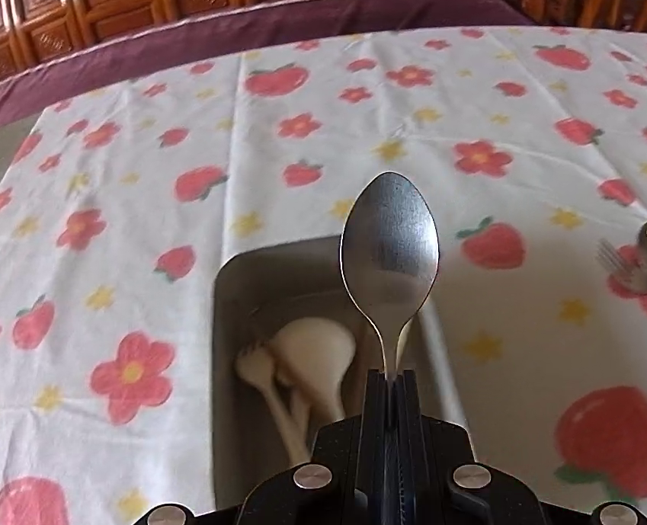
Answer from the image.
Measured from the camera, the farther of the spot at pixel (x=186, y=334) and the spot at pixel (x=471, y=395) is the spot at pixel (x=186, y=334).
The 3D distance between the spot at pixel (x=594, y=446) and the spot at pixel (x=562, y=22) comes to 888 mm.
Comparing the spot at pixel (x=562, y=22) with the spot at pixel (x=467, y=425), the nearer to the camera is the spot at pixel (x=467, y=425).
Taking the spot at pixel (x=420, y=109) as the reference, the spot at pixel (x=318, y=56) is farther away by 109 mm.
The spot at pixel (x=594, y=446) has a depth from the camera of 228 mm.
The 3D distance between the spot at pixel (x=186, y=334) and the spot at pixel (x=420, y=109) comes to 323 mm.
